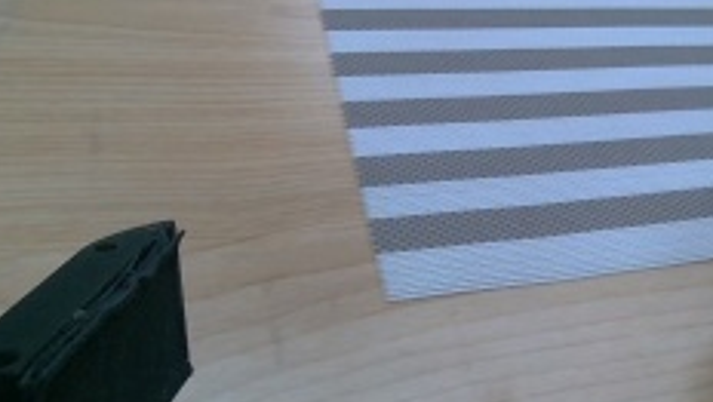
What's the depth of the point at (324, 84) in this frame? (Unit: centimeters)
21.7 centimeters
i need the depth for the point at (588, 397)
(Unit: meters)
0.163 meters
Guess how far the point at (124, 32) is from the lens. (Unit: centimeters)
22.1 centimeters
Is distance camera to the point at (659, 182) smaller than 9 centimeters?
No
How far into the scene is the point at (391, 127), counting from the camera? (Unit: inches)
8.2 inches
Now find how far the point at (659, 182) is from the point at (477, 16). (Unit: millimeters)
90 millimeters
